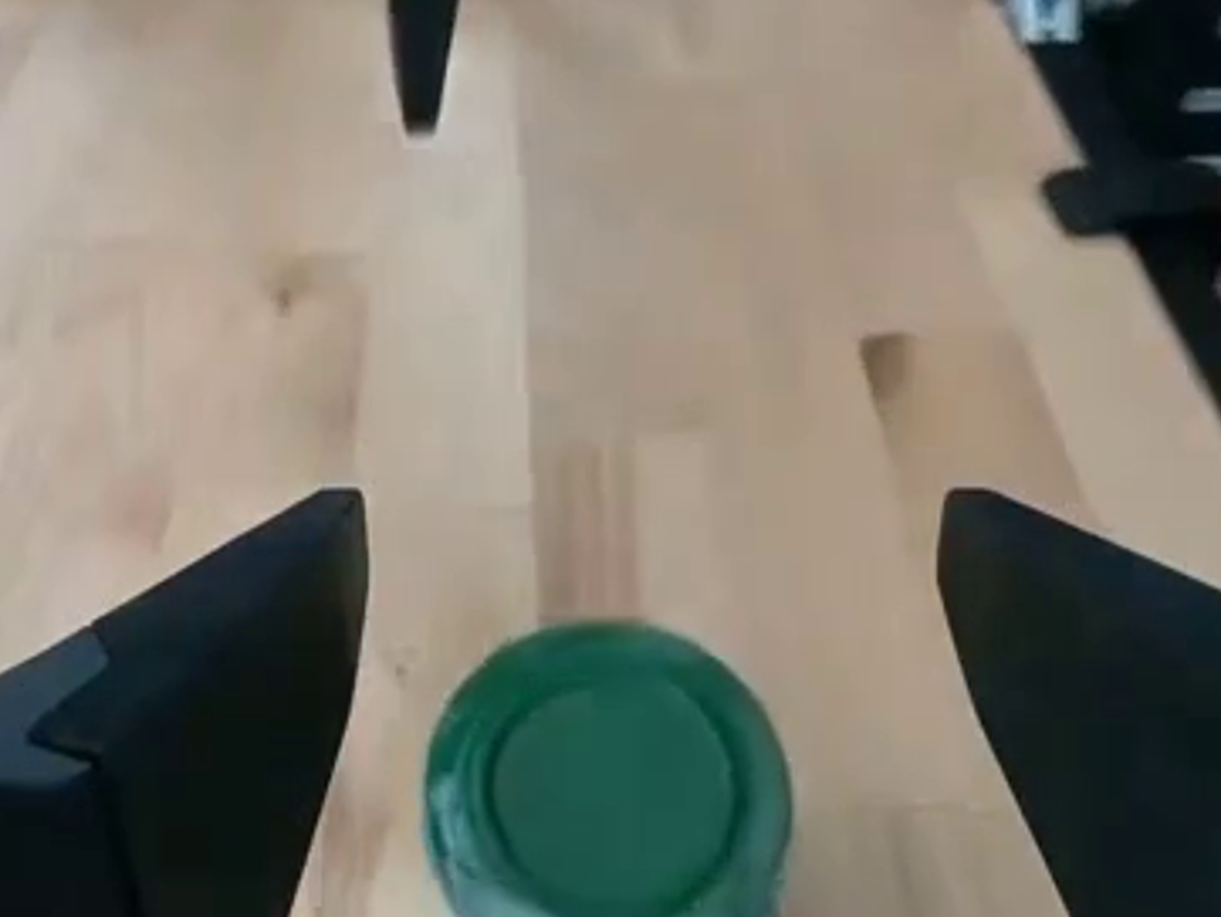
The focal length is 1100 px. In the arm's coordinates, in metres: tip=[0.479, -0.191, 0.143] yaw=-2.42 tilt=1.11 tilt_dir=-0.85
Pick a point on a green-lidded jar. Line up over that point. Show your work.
Green-lidded jar: pixel (610, 793)
Where the gripper would land: (628, 719)
Error right in the image ≈ -0.003 m
Error up in the image ≈ -0.009 m
Image right, in the arm's axes = (cos(yaw), sin(yaw)) = (cos(-2.42), sin(-2.42)) = (-0.751, -0.661)
Image up, in the arm's axes = (-sin(yaw), cos(yaw)) = (0.661, -0.751)
Move = error right * image right + error up * image up = -0.003 * (-0.751, -0.661) + (-0.009) * (0.661, -0.751) = (-0.004, 0.009) m
New position = tip + move = (0.479, -0.191) + (-0.004, 0.009) = (0.475, -0.182) m
Length of the move = sqrt((-0.004)^2 + 0.009^2) = 0.010 m
Lined up to begin with (within 0.02 m)? 0.010 < 0.02, so yes
